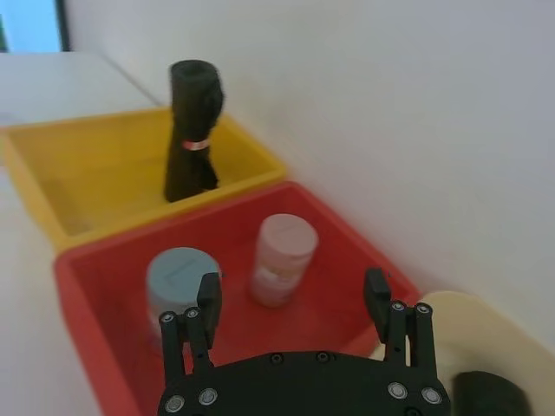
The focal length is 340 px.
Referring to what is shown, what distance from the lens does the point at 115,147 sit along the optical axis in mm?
405

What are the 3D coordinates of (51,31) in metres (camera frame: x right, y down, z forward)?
(-0.498, -0.388, 0.740)

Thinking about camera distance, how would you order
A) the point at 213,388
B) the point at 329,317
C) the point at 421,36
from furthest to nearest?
the point at 329,317
the point at 421,36
the point at 213,388

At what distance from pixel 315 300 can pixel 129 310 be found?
171mm

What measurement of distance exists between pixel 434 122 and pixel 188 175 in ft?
0.799

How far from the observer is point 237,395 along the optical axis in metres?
0.102

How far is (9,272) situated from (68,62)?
1.509 ft

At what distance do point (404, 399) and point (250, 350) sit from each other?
0.691 feet

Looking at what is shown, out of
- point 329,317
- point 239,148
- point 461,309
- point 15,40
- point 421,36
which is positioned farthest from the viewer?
point 15,40

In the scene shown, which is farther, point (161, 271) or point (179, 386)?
point (161, 271)

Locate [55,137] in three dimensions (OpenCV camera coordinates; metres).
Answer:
(-0.232, -0.073, 0.350)

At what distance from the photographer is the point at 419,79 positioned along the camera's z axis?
0.912 ft

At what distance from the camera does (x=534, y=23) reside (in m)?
0.216

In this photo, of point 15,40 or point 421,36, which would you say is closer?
point 421,36

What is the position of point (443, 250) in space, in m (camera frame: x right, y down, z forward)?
(0.152, 0.039, 0.312)

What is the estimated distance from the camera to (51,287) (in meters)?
0.292

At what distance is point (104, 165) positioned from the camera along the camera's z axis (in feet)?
1.336

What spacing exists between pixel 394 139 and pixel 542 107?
0.111 meters

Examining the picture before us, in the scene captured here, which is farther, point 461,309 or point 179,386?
point 461,309

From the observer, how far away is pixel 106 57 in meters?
0.653

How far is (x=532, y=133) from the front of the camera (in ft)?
0.773

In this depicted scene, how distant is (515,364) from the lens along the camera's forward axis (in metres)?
0.283

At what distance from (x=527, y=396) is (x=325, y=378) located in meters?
0.280
